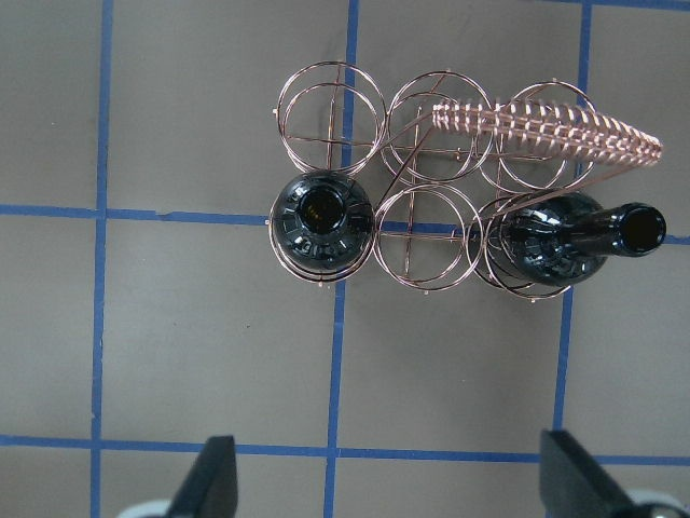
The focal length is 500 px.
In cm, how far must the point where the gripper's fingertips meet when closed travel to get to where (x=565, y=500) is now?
5.5

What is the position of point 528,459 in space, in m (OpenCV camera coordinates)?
(0.191, 0.219, 0.535)

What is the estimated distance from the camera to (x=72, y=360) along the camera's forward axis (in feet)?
1.680

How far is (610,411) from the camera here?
53.4 cm

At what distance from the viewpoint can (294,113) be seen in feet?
1.653

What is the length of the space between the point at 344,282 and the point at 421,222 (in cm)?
10.0

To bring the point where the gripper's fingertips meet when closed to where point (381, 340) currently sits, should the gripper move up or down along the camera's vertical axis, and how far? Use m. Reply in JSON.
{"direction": "down", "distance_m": 0.029}

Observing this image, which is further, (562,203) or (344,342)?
(344,342)

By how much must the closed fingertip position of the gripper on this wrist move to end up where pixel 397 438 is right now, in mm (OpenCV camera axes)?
(38, 134, 369)

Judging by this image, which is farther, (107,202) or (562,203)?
(107,202)

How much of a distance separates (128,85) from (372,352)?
14.37 inches

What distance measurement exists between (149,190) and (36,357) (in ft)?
0.686

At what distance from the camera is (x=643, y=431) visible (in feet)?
1.760

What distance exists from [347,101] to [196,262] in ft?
0.737

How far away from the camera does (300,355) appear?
1.705ft

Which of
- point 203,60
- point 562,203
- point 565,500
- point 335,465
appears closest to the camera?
point 565,500

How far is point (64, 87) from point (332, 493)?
499 millimetres

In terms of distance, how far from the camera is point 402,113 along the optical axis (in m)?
0.508

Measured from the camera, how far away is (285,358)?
51.9 cm

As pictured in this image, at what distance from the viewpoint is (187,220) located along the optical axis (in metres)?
0.507

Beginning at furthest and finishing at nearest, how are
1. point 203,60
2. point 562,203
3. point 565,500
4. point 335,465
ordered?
point 335,465, point 203,60, point 562,203, point 565,500

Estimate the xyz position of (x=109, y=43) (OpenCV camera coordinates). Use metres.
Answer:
(-0.240, -0.210, 0.492)

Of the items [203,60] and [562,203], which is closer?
[562,203]

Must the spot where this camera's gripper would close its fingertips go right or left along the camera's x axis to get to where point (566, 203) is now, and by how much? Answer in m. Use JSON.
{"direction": "right", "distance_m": 0.139}

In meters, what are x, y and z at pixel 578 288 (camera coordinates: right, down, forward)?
(0.239, 0.035, 0.523)

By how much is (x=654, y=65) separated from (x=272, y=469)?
0.581 m

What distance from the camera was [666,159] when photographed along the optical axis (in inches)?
20.43
